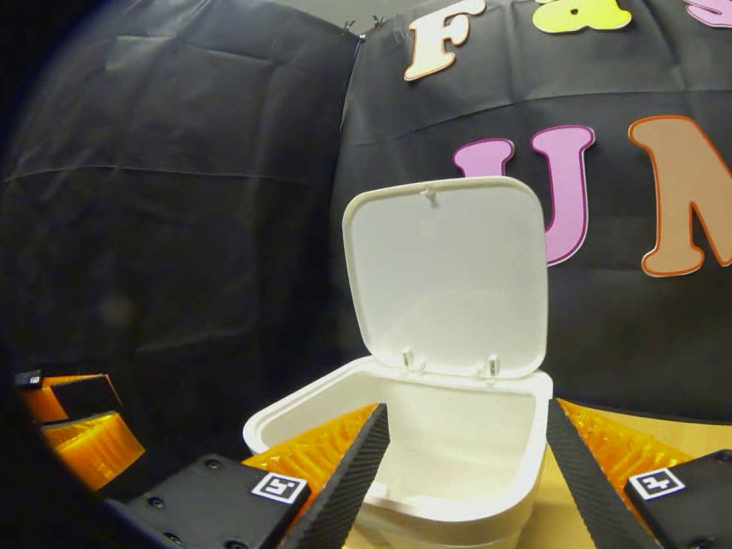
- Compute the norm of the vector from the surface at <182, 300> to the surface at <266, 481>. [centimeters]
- Around 111.1cm, point to point.
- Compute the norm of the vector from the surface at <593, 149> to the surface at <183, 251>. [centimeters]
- Around 118.9cm, point to point.
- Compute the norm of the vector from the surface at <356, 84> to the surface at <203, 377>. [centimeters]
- Around 126.3cm, point to point.
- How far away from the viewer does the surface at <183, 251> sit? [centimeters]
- The depth is 99.6cm.
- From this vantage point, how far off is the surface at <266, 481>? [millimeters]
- I'd estimate 80mm.
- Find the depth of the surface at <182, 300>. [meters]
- About 1.007m.
